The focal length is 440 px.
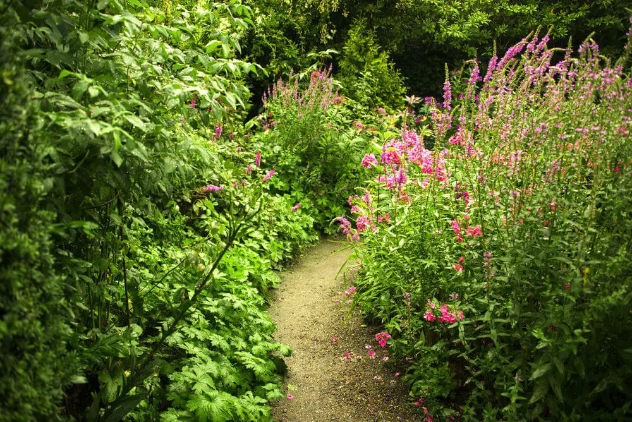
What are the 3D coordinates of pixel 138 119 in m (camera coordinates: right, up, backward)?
(-0.67, 0.35, -1.67)

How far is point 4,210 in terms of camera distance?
137 cm

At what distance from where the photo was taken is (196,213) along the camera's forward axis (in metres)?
4.11

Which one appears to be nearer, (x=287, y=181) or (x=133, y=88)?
(x=133, y=88)

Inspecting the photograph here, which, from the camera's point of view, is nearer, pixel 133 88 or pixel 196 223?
pixel 133 88

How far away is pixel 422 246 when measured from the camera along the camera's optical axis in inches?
120

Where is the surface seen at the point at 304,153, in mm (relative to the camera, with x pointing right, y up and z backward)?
(-163, 797, -6188)

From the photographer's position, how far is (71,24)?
184 centimetres

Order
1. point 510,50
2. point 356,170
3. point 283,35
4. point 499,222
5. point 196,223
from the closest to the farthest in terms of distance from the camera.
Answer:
point 499,222 → point 510,50 → point 196,223 → point 356,170 → point 283,35

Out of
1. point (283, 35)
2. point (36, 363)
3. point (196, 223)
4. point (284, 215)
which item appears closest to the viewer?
point (36, 363)

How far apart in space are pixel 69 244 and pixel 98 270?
0.71 ft

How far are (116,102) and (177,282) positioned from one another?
164cm

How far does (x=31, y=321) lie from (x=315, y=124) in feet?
16.6

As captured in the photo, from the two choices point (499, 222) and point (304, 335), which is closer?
point (499, 222)

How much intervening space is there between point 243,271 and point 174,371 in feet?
3.98

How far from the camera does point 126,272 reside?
2453 millimetres

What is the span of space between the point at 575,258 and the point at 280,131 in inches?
183

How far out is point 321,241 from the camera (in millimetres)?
5785

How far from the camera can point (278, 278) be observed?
445cm

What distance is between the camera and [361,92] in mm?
7766

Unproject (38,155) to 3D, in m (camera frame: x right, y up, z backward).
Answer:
(-0.90, 0.18, -1.45)

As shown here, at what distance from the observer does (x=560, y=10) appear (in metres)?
9.64

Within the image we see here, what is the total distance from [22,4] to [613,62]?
409 inches
